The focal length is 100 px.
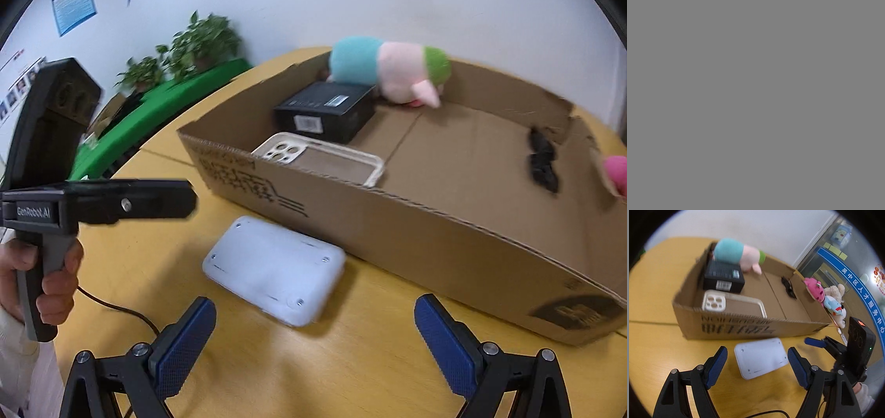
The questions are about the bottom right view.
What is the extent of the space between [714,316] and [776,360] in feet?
0.454

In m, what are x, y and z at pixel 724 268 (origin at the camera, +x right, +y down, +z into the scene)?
(-0.086, -0.133, 0.221)

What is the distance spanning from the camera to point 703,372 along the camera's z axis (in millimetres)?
67

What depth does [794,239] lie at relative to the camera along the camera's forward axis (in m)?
0.673

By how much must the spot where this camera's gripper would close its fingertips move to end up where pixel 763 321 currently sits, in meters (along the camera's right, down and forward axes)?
(0.009, -0.032, 0.011)

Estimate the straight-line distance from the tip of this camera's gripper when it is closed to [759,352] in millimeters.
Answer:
48

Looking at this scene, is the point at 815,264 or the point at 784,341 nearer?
the point at 784,341

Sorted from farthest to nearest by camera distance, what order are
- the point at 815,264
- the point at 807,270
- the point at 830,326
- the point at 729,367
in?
the point at 807,270 → the point at 815,264 → the point at 830,326 → the point at 729,367

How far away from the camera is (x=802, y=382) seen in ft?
0.218

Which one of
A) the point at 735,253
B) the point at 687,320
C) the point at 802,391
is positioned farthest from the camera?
the point at 735,253

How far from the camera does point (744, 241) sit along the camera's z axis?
2.067 ft

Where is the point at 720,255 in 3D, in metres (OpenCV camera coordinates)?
(-0.115, -0.201, 0.241)

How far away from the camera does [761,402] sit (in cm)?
13.7

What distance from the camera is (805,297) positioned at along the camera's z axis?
41.3 centimetres

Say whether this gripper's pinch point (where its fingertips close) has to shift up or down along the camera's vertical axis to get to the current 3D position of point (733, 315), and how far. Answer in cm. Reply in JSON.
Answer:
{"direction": "up", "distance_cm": 4.0}

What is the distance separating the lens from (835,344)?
0.179m

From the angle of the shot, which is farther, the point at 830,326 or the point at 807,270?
the point at 807,270

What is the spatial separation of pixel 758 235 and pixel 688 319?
2.900 ft

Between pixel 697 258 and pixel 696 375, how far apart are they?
0.413m

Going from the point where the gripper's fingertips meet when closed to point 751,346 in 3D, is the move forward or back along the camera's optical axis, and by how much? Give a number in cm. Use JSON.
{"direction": "forward", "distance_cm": 4.1}

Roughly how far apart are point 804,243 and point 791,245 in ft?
0.589

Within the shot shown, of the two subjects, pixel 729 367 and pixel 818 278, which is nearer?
pixel 729 367

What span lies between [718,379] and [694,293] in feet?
0.572

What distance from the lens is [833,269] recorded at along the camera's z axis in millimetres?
652

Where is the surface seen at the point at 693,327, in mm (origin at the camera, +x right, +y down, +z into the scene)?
(-87, 10, 115)

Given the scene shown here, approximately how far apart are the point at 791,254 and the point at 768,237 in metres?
0.322

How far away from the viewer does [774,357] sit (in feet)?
0.588
